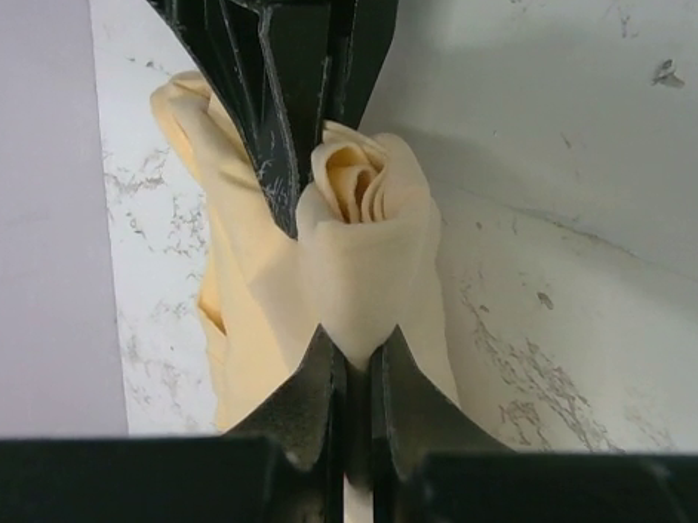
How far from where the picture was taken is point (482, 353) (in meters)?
0.24

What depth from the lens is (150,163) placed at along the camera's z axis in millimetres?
413

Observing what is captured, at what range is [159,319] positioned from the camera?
47.1 centimetres

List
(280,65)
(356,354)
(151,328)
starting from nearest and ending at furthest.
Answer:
(356,354) < (280,65) < (151,328)

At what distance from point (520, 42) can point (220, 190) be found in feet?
0.37

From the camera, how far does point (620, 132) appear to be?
174mm

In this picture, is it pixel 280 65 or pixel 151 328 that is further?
pixel 151 328

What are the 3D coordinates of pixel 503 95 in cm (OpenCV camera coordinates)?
(5.4, -5.8, 20.0)

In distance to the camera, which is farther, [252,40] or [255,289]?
[255,289]

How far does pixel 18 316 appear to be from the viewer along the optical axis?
0.48 m

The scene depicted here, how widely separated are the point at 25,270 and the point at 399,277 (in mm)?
444

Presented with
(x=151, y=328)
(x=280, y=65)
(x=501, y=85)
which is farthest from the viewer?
(x=151, y=328)

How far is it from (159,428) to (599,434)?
0.43 meters

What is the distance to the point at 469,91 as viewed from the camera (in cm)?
21.0

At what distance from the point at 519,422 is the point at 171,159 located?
0.910 feet

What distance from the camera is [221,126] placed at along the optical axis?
0.21 meters

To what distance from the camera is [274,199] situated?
0.648ft

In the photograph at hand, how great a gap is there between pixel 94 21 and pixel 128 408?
1.186ft

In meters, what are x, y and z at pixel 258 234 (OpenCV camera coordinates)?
(-0.030, -0.009, 0.196)

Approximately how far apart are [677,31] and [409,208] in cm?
10.0

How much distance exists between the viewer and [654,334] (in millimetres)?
182

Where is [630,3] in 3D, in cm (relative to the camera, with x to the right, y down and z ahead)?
(8.1, -7.4, 16.3)

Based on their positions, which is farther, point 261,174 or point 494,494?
point 261,174
